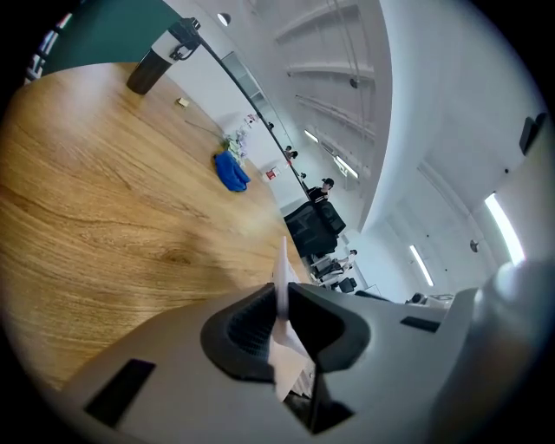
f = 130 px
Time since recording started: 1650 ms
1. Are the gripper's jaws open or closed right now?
The gripper looks closed, or nearly so, around a thin piece of white material.
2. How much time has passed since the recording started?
1650 ms
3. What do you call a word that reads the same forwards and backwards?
A palindrome
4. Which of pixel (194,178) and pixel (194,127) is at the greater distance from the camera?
pixel (194,127)
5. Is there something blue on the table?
Yes, there is.
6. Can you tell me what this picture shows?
A tilted view from a gripper holding something thin and white by a wooden table, with a blue item, a dark and silver bottle-like object and a bright white room beyond.
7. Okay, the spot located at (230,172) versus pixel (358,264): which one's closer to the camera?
spot located at (230,172)
